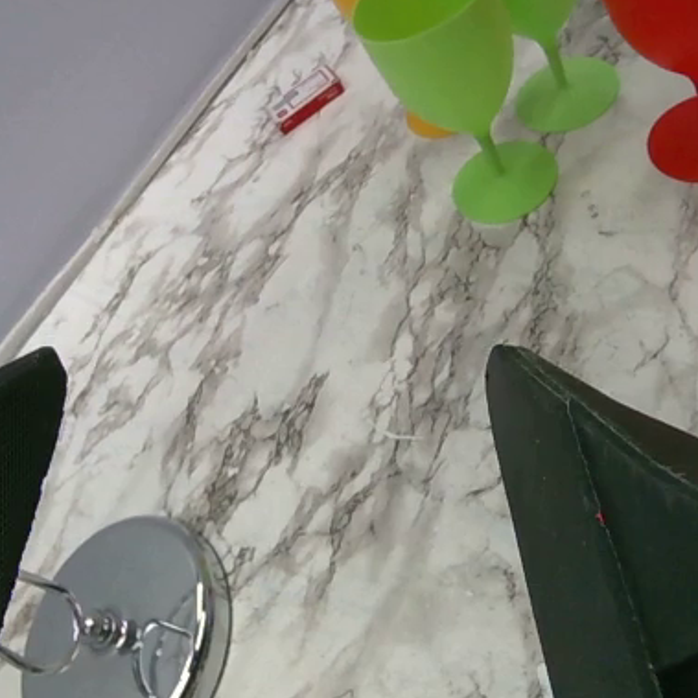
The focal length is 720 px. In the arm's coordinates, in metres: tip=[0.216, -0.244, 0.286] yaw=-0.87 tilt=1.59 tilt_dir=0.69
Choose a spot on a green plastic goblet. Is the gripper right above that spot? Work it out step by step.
Green plastic goblet: pixel (457, 50)
Where the gripper would land: (574, 653)
Error right in the image ≈ 0.037 m (measured in the arm's xy plane; from this camera angle, the point appears left of the landing spot)
Error up in the image ≈ 0.255 m
Image right, in the arm's axes = (cos(yaw), sin(yaw)) = (cos(-0.87), sin(-0.87)) = (0.645, -0.764)
Image up, in the arm's axes = (-sin(yaw), cos(yaw)) = (0.764, 0.645)
Move = error right × image right + error up × image up = 0.037 × (0.645, -0.764) + 0.255 × (0.764, 0.645) = (0.219, 0.136) m
New position = tip + move = (0.216, -0.244) + (0.219, 0.136) = (0.435, -0.108) m
Distance to move = √(0.219² + 0.136²) = 0.258 m
Lined up (within 0.02 m)? 0.258 ≥ 0.02, so no
